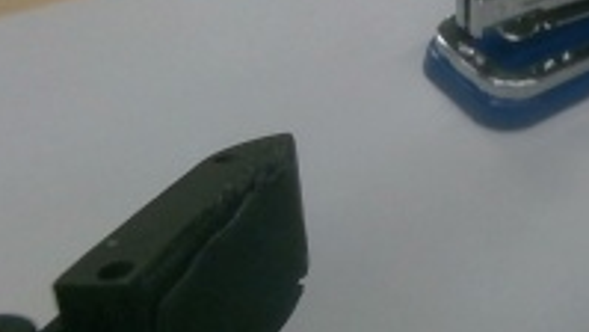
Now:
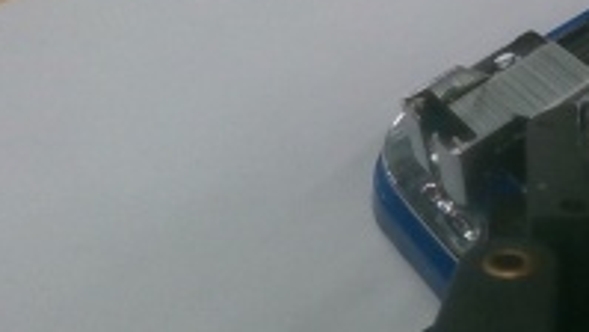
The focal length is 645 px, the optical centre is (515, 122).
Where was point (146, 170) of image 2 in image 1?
[294, 45]
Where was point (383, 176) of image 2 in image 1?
[434, 44]
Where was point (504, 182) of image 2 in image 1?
[498, 35]
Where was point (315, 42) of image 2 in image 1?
[390, 0]
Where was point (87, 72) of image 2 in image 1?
[253, 1]
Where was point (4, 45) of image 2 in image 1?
out of view
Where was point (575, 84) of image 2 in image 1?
out of view
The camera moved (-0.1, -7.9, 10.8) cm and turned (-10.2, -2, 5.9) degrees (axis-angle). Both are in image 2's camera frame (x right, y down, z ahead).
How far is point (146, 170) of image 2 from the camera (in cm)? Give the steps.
Same point in image 1: (294, 45)
Lens distortion: small
Without the rotation = (294, 45) rotated by (10.2, 2, -5.9) degrees = (299, -50)
Parallax in y = -50 - 170 = -220 px
Pixels from centre = -50 - 122 = -172 px
Depth = (focal length * move down - pixels from centre * move ahead) / parallax = (645 * (-7.9) - (-172) * 10.8) / (-220) = (-5095.5 - (-1857.6)) / (-220) = -3237.9 / (-220) = 14.7 cm
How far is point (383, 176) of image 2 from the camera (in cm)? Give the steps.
Same point in image 1: (434, 44)
Lens distortion: small
Without the rotation = (434, 44) rotated by (10.2, 2, -5.9) degrees = (440, -68)
Parallax in y = -68 - 176 = -244 px
Pixels from centre = -68 - 122 = -190 px
Depth = (focal length * move down - pixels from centre * move ahead) / parallax = (645 * (-7.9) - (-190) * 10.8) / (-244) = (-5095.5 - (-2052)) / (-244) = -3043.5 / (-244) = 12.5 cm
